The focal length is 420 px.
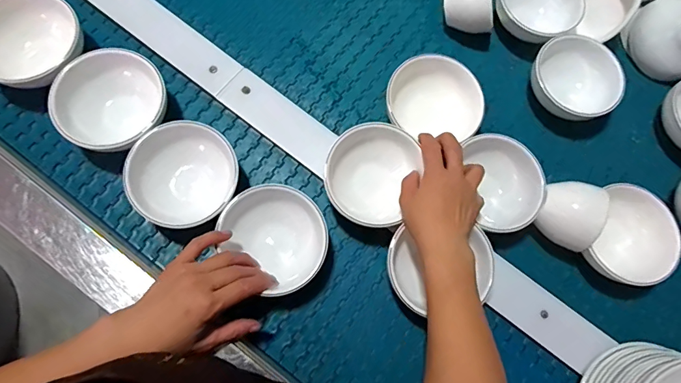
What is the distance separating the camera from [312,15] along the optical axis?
569 mm

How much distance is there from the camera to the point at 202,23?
1.788ft

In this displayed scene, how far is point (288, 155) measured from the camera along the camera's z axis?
1.678 ft

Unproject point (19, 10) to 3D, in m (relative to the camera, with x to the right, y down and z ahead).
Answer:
(-0.365, -0.206, 0.475)

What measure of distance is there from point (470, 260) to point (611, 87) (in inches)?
12.72

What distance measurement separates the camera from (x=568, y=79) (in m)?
0.55

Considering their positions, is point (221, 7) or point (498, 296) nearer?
point (498, 296)

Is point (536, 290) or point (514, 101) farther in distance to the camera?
point (514, 101)

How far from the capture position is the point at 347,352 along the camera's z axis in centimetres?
45.7

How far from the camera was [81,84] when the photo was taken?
0.47m

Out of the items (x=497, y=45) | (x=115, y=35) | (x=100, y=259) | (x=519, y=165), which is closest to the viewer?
(x=100, y=259)

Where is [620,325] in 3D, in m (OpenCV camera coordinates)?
(0.331, 0.158, 0.495)

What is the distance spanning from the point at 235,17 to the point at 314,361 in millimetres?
440

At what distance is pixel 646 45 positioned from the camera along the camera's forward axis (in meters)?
0.58

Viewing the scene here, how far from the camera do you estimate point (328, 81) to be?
0.54 m

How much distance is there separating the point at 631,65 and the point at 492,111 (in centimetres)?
22.7

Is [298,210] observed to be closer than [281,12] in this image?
Yes

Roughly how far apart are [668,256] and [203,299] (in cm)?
49.5

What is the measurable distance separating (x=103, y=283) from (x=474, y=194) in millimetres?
394

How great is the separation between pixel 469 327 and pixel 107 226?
0.39 metres

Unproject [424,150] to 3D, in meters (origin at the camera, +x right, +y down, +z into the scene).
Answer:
(0.092, -0.045, 0.459)

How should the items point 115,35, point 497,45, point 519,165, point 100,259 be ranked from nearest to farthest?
point 100,259 < point 519,165 < point 115,35 < point 497,45

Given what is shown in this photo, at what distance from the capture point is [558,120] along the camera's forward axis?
555mm
